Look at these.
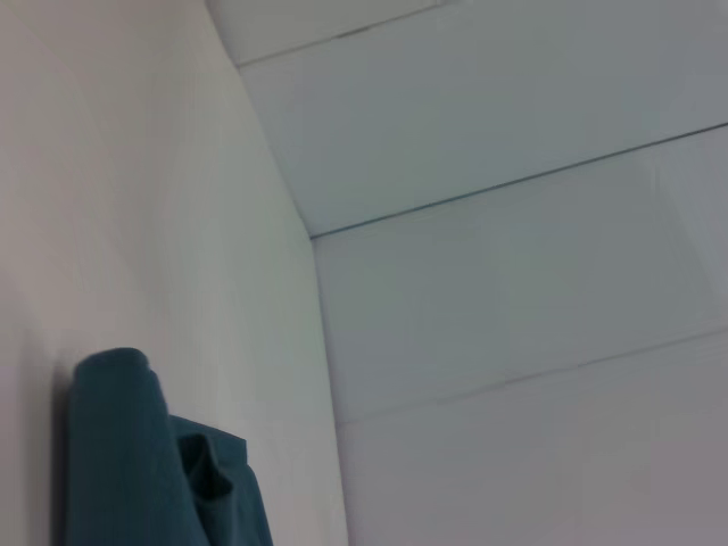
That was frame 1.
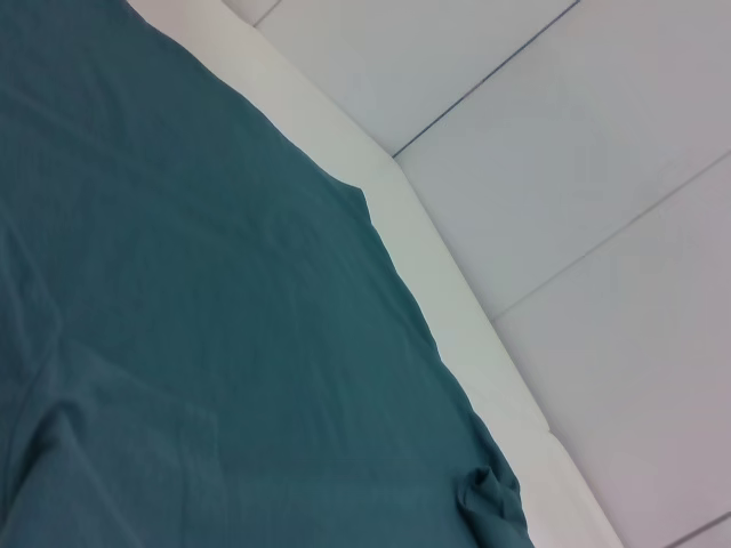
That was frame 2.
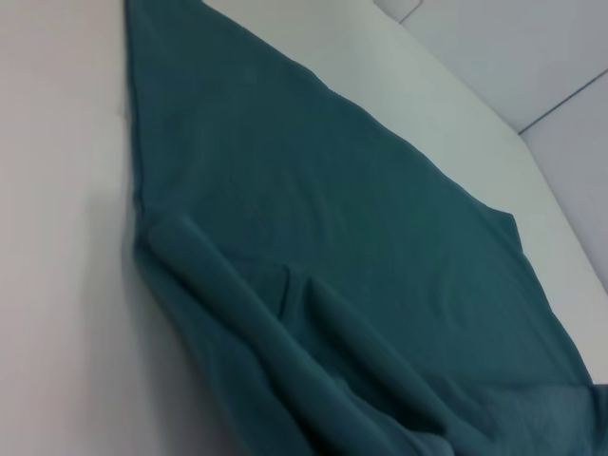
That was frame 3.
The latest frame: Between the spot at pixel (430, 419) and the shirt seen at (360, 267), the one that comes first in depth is the spot at pixel (430, 419).
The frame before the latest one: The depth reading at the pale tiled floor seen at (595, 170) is 103.0 cm.
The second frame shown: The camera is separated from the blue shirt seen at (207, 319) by 38.5 cm.
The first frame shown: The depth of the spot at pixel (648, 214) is 112.4 cm.
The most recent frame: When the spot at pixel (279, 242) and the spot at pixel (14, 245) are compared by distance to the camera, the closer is the spot at pixel (14, 245).
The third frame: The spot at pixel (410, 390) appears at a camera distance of 33.7 cm.
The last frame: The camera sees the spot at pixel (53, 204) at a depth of 24.1 cm.
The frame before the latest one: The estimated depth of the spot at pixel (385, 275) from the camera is 71.8 cm.
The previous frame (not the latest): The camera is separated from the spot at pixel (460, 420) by 62.4 cm.
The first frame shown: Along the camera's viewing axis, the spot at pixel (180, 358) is 49.8 cm out.
